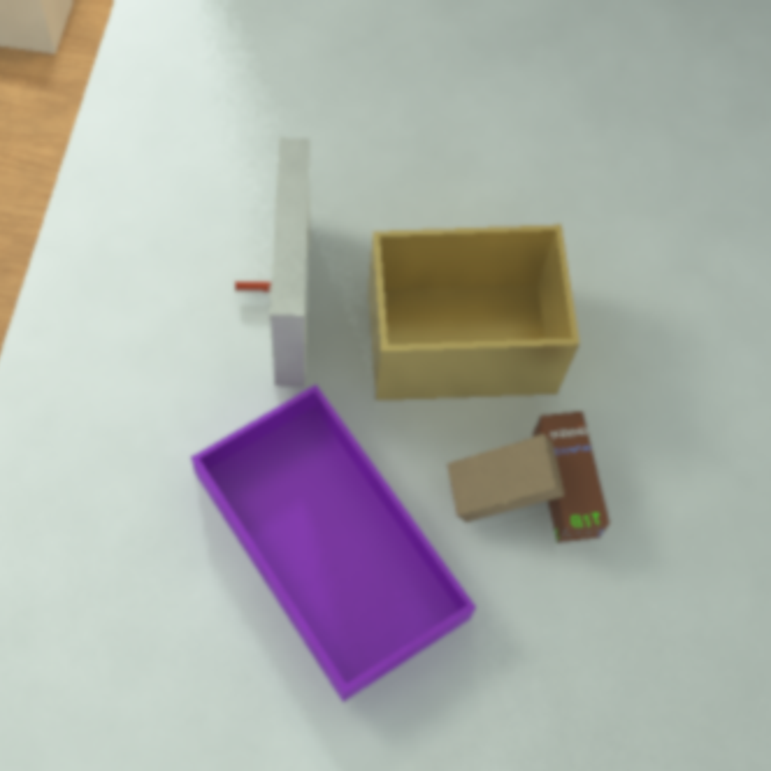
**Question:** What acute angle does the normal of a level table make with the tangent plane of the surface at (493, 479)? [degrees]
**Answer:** 62

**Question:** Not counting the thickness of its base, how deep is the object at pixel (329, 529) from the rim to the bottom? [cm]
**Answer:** 2.9

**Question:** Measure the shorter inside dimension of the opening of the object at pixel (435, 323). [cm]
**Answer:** 9.2

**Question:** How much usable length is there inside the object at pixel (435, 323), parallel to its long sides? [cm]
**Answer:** 13.3

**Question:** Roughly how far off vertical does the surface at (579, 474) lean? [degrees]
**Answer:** 90

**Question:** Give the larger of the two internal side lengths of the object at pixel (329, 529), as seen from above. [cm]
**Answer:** 19.6

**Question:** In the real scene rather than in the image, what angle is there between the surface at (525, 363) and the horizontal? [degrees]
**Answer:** 90

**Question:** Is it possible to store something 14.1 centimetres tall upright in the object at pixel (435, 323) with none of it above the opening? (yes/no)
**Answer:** No

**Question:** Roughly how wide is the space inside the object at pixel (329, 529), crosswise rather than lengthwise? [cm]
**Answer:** 10.1

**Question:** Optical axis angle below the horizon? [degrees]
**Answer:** 64

